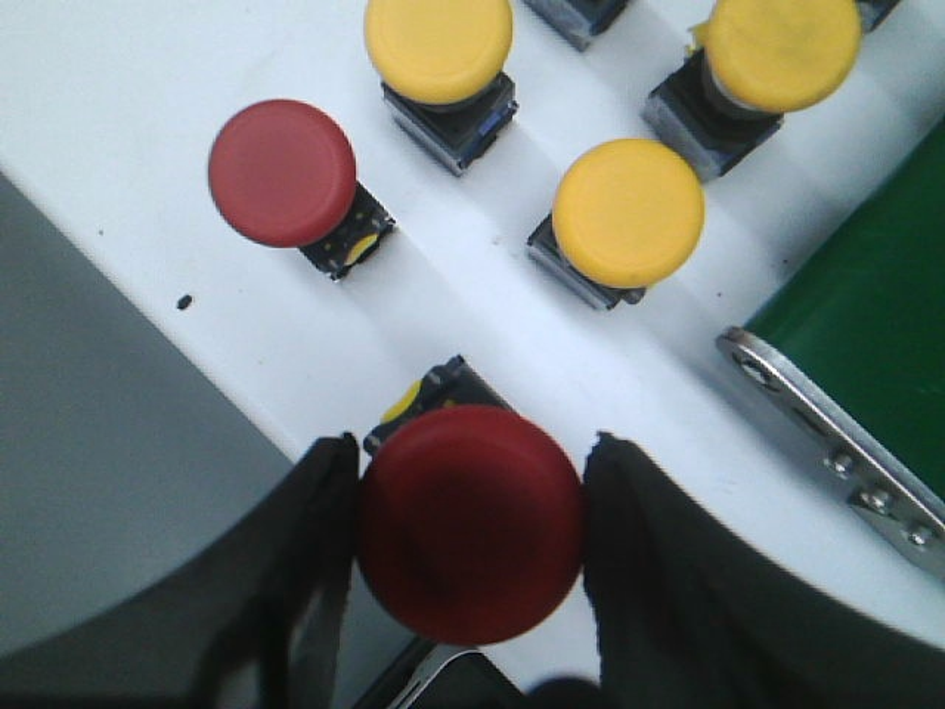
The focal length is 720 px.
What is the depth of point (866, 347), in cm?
18.7
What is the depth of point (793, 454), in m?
0.255
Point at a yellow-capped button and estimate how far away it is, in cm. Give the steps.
Location: (437, 52)
Opposite edges: (368, 52), (508, 52)
Size in pixels = 508 - 368 = 140 px
Real size ~ 3.6 cm
Distance from the camera = focal length * real size / size in pixels = 720 * 3.6 / 140 = 18.5 cm
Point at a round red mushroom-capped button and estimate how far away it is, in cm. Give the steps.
Location: (284, 180)
Opposite edges: (208, 172), (355, 172)
Size in pixels = 355 - 208 = 147 px
Real size ~ 3.8 cm
Distance from the camera = focal length * real size / size in pixels = 720 * 3.8 / 147 = 18.6 cm
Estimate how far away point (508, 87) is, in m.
0.225
